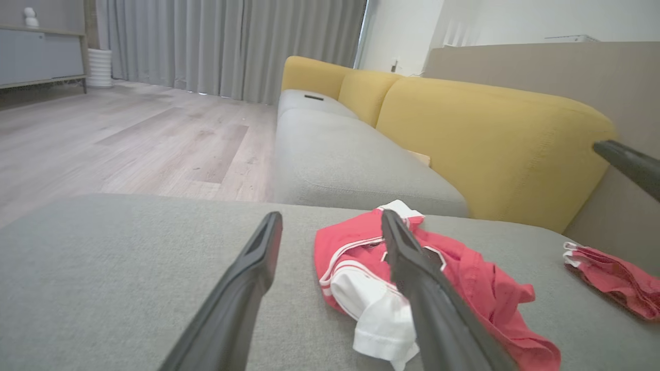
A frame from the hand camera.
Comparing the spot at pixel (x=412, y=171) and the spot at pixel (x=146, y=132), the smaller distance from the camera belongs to the spot at pixel (x=412, y=171).
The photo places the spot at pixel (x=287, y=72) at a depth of 2.67 meters.
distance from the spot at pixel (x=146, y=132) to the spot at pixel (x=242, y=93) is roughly 2.04 meters
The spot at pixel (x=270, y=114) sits 2.94 meters from the camera.
